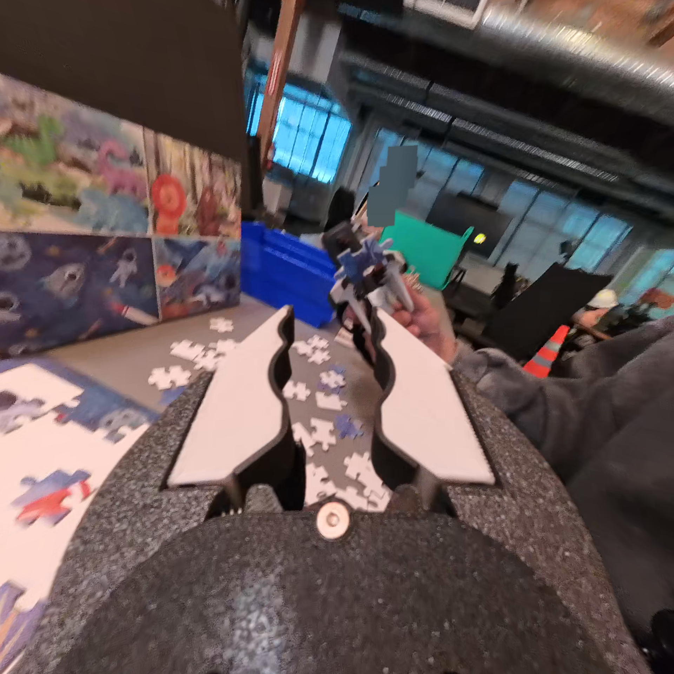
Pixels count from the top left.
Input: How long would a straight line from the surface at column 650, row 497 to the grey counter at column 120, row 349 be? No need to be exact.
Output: About 51 centimetres
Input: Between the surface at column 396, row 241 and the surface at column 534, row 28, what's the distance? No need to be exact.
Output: About 277 centimetres
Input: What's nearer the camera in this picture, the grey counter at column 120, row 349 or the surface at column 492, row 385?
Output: The grey counter at column 120, row 349
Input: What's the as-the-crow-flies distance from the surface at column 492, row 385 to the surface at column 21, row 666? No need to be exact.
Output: About 41 centimetres
